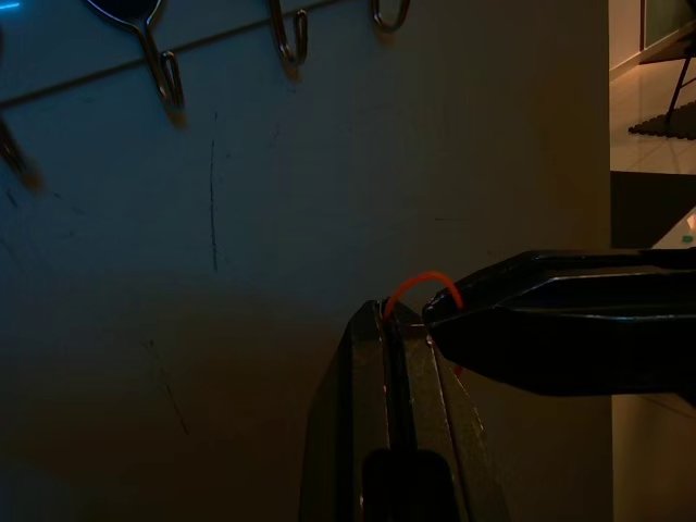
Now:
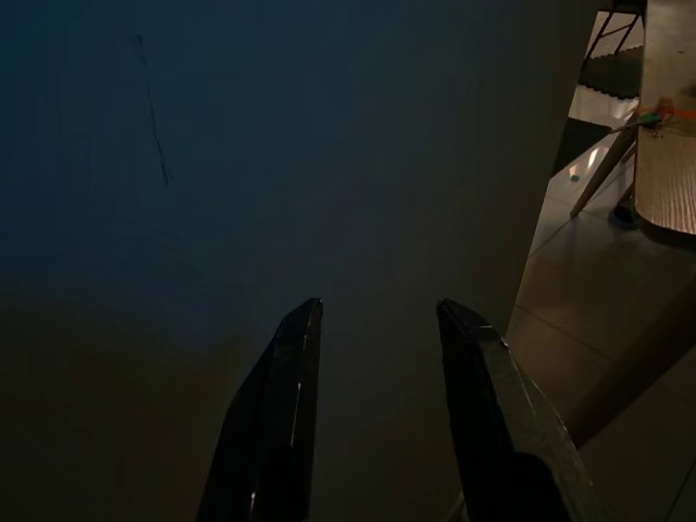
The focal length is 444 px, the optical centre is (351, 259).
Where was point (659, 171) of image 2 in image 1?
out of view
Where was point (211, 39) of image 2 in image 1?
[206, 333]
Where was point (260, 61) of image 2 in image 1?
[254, 329]
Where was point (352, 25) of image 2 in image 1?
[340, 266]
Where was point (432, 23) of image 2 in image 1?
[426, 228]
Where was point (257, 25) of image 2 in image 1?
[246, 305]
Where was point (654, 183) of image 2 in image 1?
out of view
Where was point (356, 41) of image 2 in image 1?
[347, 276]
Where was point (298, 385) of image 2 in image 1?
on the gripper
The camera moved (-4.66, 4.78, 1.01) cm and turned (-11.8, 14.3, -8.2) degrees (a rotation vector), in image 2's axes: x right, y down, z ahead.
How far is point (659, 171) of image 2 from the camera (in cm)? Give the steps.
Match in image 1: out of view, so can't triangulate
Estimated depth: about 44.0 cm
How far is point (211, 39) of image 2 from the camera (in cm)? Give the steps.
Match in image 1: (206, 333)
Lens distortion: small
With the camera's turn undone = (206, 333) rotated by (11.8, -14.3, 8.2) degrees = (68, 212)
Disparity in y = 212 - 39 = 173 px
Pixels from centre = 212 - 259 = -47 px
Depth = (focal length * move down - pixels from centre * move ahead) / disparity = (444 * 4.78 - (-47) * 1.01) / 173 = (2122.32 - (-47.47)) / 173 = 2169.79 / 173 = 12.5 cm
